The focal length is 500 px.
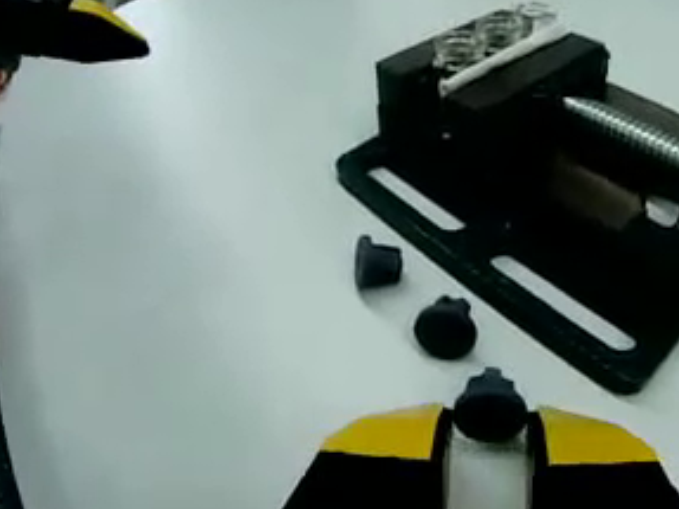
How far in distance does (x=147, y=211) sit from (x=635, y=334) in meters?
0.204

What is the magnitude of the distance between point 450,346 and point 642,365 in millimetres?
56

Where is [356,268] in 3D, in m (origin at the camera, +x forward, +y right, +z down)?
(0.173, 0.006, 0.005)

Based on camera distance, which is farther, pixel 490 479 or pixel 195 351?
pixel 195 351

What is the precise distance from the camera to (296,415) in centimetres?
14.3

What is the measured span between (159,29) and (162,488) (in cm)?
40.3

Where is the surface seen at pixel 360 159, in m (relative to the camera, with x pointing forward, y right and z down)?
(0.211, 0.009, -0.040)

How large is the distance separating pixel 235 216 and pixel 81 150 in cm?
14.9

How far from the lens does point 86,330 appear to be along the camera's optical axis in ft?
0.599

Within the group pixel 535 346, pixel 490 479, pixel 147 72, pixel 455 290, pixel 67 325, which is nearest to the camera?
pixel 490 479

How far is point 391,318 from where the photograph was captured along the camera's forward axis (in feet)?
0.520

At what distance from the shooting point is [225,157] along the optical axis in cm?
24.0

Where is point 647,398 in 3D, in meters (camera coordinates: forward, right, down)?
(0.117, 0.082, 0.044)

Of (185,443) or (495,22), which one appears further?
(495,22)

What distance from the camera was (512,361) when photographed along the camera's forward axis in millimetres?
139

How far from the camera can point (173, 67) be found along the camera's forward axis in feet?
1.110

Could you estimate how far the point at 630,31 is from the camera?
25.7 centimetres

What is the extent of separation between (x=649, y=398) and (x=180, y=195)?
0.670 feet

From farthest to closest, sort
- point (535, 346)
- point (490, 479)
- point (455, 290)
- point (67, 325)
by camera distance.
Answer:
point (67, 325) → point (455, 290) → point (535, 346) → point (490, 479)

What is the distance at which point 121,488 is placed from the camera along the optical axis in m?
0.136

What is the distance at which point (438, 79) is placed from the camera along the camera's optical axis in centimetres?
17.7

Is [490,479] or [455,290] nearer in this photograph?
[490,479]

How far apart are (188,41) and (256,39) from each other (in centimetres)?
7.2
